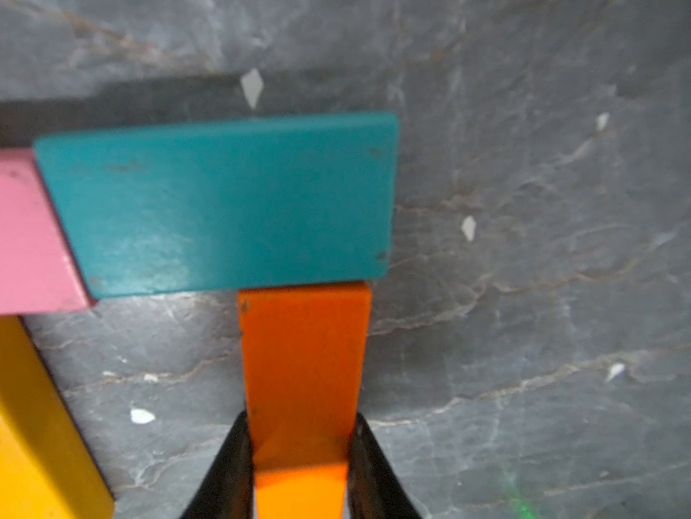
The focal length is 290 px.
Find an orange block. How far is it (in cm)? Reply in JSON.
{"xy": [302, 325], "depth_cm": 6.5}
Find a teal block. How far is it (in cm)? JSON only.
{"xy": [198, 238], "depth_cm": 5.4}
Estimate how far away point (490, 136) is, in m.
0.06
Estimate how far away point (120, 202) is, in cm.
5.1
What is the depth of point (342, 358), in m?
0.07
